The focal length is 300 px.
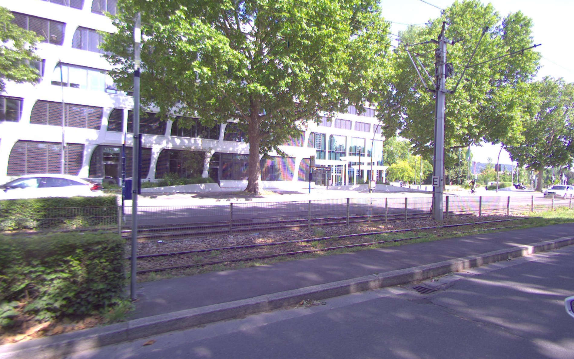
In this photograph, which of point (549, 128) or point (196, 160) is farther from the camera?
point (549, 128)

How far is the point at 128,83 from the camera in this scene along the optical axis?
353 cm

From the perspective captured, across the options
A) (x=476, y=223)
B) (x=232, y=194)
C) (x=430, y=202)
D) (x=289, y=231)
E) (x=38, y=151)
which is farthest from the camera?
(x=38, y=151)

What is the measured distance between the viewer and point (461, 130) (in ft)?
106

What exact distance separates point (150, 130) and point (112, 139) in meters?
3.63

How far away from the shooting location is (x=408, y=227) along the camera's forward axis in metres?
9.60

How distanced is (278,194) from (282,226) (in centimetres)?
1389

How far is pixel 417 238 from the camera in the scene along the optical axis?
7.70 meters

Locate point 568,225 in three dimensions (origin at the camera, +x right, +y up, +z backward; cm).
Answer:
(933, -147, -978)

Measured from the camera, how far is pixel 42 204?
8403mm

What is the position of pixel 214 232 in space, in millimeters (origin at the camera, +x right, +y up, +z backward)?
(-2110, -1471, -8702)

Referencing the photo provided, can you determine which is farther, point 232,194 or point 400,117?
point 400,117

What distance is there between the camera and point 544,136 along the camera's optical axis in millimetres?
50056

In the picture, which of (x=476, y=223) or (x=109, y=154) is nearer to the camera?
(x=476, y=223)

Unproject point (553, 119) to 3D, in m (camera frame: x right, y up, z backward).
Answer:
(40.46, 8.82, -44.88)

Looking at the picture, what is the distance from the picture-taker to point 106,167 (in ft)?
96.9

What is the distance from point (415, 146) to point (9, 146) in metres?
38.5

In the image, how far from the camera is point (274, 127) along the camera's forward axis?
898 inches

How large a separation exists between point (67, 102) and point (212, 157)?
1417 cm

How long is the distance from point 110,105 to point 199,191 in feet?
47.5

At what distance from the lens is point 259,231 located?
29.7 feet

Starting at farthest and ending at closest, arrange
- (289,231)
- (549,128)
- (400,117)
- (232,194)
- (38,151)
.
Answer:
(549,128) → (400,117) → (38,151) → (232,194) → (289,231)

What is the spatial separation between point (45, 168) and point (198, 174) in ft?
43.6
